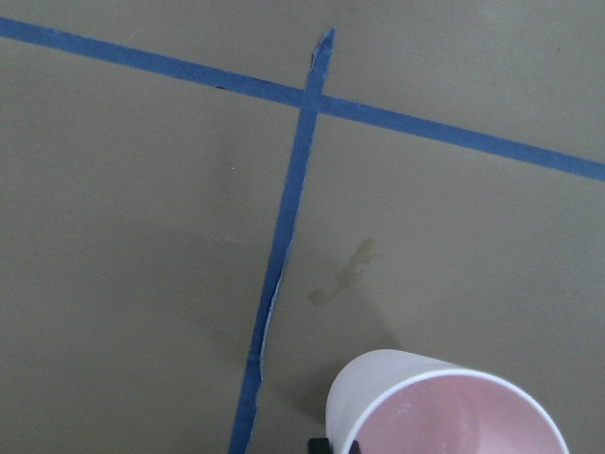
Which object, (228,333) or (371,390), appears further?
(228,333)

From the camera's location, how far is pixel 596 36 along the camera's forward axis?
256mm

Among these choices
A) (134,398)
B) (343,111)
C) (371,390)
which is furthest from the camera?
(343,111)

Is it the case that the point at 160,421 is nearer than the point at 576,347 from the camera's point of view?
Yes

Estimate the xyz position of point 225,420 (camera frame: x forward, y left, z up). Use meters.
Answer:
(0.219, 0.039, -0.095)

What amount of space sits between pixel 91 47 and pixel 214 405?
0.627 feet

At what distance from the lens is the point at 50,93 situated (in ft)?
0.722

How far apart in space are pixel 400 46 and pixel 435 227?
0.101 metres

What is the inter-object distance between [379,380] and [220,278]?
0.093 metres

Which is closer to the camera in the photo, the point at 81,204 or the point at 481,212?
the point at 81,204

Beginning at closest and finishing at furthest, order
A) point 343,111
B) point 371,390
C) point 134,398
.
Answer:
point 371,390, point 134,398, point 343,111

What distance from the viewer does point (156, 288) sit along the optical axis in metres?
0.220

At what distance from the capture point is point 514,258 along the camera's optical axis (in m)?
0.242

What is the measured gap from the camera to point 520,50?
0.250m

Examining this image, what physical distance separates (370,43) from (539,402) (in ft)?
0.707

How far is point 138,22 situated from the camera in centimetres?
22.7

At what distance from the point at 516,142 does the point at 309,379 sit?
0.172 metres

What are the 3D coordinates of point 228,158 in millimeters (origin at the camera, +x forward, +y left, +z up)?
(228, 39, 37)

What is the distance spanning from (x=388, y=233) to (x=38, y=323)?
0.593 ft

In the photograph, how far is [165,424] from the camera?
0.216 m

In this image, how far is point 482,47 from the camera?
0.811ft

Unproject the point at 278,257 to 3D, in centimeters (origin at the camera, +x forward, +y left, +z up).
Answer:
(22.7, 1.3, -1.5)

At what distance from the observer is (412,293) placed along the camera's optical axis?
23.4 cm
